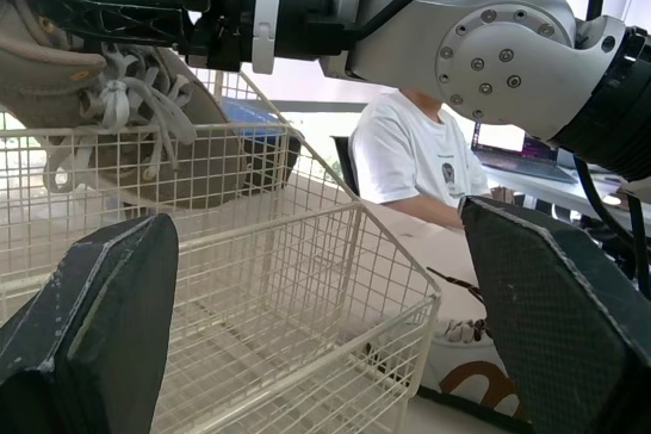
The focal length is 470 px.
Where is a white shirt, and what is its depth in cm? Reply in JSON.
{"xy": [414, 152], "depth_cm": 98.8}
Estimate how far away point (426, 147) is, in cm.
99.4
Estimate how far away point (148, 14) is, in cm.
19.4
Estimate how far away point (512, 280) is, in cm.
8.0
